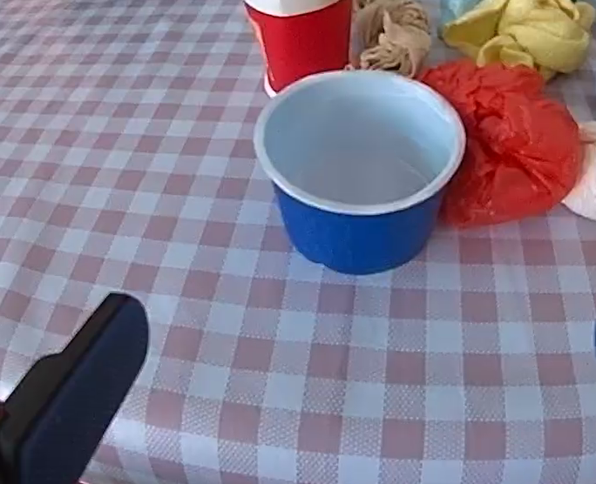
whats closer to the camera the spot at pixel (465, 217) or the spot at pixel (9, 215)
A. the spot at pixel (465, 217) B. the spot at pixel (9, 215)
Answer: A.
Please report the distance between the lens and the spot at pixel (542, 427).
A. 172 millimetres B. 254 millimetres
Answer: A.
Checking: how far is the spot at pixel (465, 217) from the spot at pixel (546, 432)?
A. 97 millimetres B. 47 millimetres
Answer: A.
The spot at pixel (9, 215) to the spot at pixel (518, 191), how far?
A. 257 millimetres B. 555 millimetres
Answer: A.
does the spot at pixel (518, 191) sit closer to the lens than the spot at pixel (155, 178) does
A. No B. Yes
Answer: B.
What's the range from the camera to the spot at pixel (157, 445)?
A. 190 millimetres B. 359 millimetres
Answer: A.
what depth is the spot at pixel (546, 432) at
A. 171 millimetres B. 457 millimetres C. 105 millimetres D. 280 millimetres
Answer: A.
